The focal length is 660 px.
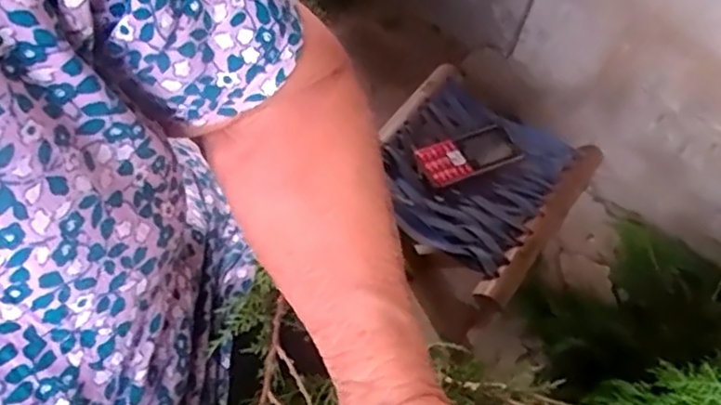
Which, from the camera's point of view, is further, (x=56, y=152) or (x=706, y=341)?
(x=706, y=341)

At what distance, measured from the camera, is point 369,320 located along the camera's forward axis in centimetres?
25.2

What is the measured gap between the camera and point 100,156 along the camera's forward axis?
0.815ft

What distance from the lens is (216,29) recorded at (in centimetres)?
26.6

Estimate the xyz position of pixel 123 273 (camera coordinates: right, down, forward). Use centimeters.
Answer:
(-9.6, 2.9, 26.5)

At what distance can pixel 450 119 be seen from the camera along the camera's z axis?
78.1 centimetres

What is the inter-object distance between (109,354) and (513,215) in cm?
51.1

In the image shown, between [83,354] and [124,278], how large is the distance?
3.4cm

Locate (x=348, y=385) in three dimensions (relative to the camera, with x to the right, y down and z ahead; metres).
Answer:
(-0.004, 0.068, 0.244)

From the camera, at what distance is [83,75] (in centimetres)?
22.8

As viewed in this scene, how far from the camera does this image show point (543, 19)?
1072 mm

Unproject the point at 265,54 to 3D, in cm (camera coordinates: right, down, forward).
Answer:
(-4.1, -6.4, 28.5)

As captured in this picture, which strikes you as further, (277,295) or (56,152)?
(277,295)

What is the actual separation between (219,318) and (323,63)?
0.153m

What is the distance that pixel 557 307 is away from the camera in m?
0.904

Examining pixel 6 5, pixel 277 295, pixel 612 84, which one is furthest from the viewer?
pixel 612 84

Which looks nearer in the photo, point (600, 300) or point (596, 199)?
point (600, 300)

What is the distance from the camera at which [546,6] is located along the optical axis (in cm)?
106.1

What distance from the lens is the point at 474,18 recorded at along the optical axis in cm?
117.9

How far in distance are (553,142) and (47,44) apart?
65.8 centimetres

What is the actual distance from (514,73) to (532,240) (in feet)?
1.820

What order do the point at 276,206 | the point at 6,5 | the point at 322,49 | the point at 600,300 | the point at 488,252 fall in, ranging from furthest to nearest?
the point at 600,300 > the point at 488,252 > the point at 322,49 > the point at 276,206 > the point at 6,5

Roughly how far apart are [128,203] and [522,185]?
1.807ft
